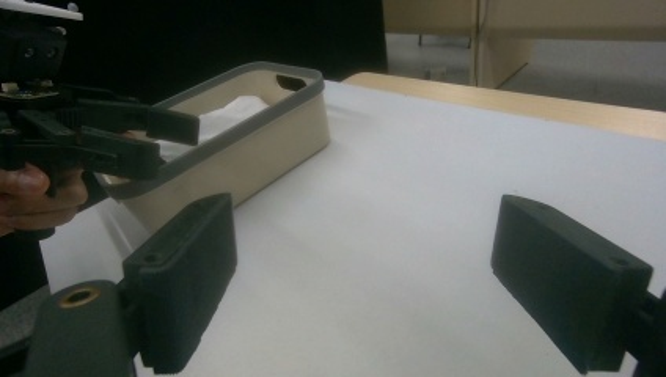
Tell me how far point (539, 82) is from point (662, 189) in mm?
1854

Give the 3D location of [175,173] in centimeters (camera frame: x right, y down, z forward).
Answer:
(-14.5, -1.5, 31.5)

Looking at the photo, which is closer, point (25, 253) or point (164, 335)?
point (164, 335)

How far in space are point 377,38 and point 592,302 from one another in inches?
62.37

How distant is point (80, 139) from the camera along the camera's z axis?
185 mm

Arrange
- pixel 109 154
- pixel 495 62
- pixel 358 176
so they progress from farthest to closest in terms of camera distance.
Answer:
1. pixel 495 62
2. pixel 358 176
3. pixel 109 154

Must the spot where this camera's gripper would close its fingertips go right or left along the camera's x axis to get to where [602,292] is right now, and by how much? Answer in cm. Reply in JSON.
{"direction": "right", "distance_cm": 4.2}

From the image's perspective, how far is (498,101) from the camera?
0.487m

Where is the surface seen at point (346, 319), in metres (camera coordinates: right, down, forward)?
(0.011, 0.094, 0.246)

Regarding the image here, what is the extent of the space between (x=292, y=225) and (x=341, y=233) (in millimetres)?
54

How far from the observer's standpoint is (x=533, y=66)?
1976mm

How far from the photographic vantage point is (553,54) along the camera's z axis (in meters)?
2.054

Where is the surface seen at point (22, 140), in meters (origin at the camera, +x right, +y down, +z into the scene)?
(-0.160, -0.025, 0.175)

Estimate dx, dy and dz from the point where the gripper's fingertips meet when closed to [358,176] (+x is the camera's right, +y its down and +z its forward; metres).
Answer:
(0.021, -0.023, 0.267)

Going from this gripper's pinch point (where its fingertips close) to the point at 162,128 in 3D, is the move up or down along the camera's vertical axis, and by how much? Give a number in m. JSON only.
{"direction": "up", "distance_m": 0.057}

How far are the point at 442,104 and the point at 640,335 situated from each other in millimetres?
443

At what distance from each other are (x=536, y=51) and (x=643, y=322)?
2.573 meters

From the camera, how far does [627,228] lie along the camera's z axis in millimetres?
255

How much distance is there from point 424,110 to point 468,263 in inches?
10.43

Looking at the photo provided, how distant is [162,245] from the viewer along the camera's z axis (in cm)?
6.8

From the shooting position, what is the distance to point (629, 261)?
6.3 cm

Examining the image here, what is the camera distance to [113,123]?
25.0cm

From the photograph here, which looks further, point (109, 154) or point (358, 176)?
point (358, 176)

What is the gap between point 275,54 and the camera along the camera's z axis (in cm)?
130.0

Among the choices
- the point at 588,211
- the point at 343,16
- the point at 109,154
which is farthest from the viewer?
the point at 343,16

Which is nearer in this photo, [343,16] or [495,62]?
[343,16]

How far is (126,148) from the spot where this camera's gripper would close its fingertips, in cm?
14.7
